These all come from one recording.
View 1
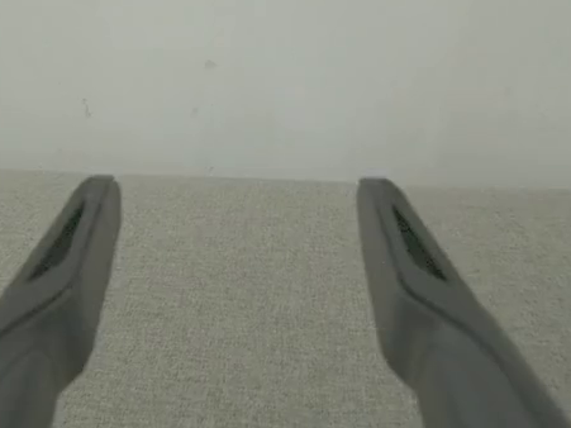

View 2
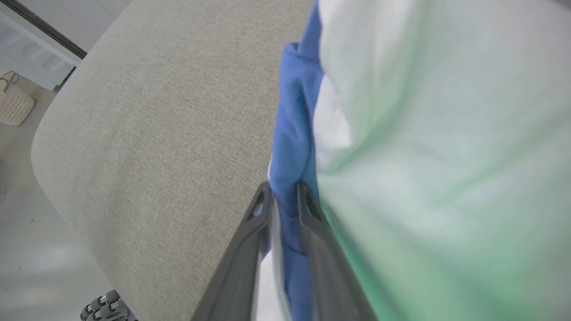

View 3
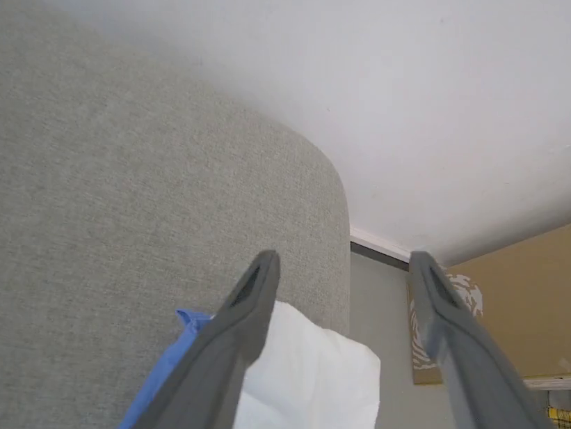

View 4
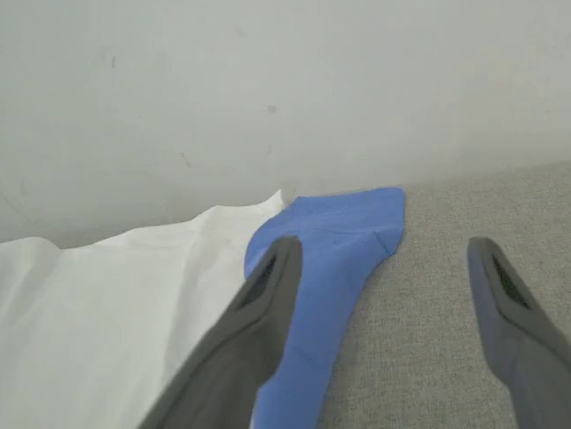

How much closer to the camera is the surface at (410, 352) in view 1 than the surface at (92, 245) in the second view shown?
0.136 m
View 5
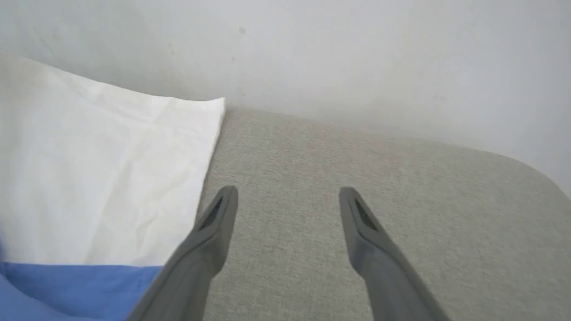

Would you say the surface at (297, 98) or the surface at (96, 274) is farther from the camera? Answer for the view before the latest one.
the surface at (297, 98)
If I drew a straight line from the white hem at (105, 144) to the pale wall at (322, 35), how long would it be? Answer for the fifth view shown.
around 0.303 m
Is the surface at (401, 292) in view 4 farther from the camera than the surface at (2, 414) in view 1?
yes
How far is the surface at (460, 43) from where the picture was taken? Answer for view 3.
around 0.368 m
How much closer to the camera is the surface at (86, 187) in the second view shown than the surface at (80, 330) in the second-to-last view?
0.078 m
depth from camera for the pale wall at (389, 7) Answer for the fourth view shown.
around 0.423 m
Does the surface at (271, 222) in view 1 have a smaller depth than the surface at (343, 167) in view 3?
yes
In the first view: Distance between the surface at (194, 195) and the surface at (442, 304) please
around 0.349 m
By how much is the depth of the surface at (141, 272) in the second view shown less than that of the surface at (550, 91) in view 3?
0.202 m
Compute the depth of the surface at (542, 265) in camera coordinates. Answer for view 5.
around 0.220 m
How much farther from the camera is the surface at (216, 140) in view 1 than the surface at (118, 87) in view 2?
0.314 m
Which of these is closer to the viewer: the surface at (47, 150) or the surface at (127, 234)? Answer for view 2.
the surface at (127, 234)
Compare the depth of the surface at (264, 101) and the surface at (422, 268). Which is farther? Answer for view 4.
the surface at (264, 101)
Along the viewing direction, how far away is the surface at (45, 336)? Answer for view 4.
around 0.335 m
